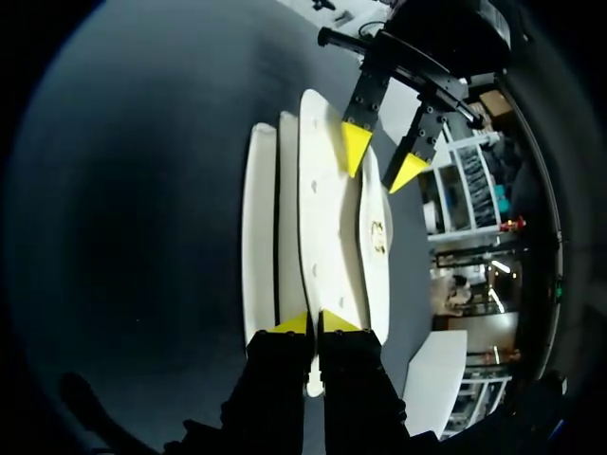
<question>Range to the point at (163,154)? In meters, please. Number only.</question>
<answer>0.09</answer>
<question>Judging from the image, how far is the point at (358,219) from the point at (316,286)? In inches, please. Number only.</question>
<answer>2</answer>
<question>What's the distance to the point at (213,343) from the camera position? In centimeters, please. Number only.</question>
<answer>10</answer>
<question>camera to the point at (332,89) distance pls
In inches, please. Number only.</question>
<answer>11</answer>
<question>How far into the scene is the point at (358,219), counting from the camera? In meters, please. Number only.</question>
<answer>0.14</answer>
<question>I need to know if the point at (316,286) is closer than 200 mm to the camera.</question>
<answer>yes</answer>
